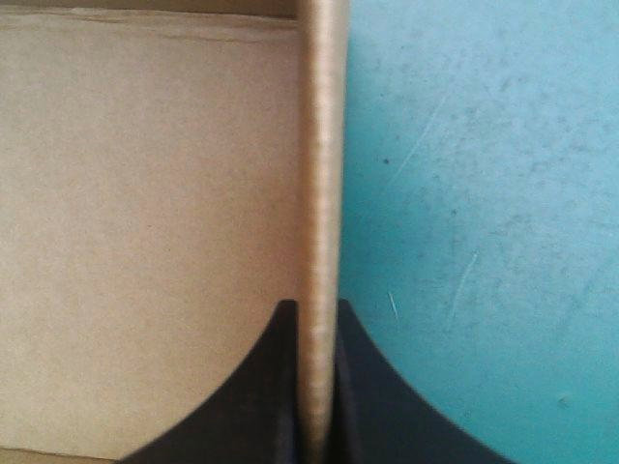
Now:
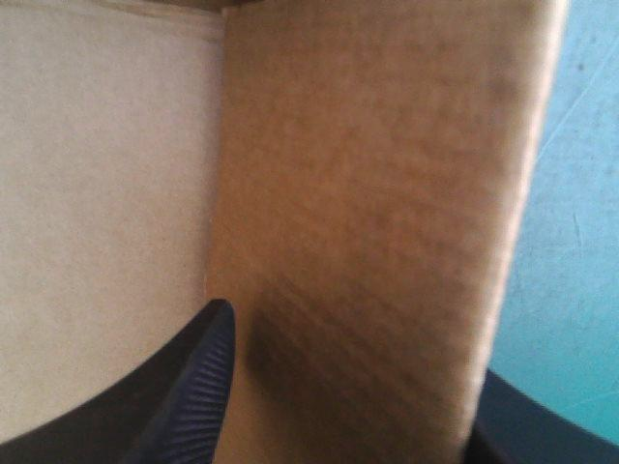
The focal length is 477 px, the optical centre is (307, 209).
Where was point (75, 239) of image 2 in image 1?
out of view
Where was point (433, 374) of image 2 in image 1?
on the gripper
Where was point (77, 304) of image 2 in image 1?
out of view
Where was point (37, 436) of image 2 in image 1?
on the gripper
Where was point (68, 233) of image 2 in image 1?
out of view
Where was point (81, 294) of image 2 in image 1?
out of view
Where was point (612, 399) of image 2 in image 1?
out of view
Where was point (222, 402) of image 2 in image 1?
on the gripper
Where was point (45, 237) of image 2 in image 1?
out of view
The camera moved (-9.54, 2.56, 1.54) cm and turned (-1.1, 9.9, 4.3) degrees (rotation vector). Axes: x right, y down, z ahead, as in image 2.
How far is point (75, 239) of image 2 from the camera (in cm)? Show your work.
In image 1: out of view, so can't triangulate
Depth by eye ≈ 16.4 cm
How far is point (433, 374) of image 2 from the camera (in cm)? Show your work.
In image 1: it moves with the camera, so can't triangulate
Depth by eye ≈ 7.5 cm
